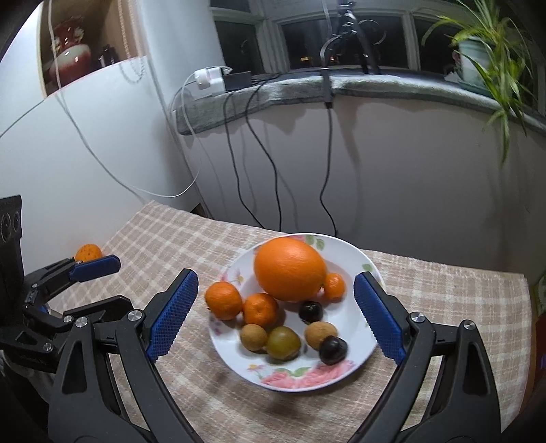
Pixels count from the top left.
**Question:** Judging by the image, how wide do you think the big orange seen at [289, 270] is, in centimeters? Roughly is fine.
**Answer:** 7 cm

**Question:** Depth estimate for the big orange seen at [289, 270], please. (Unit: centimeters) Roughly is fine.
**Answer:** 18 cm

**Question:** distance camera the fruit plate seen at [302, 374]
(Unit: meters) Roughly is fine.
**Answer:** 0.14 m

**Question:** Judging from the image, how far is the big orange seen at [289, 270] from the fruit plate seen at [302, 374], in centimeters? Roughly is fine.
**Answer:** 10 cm

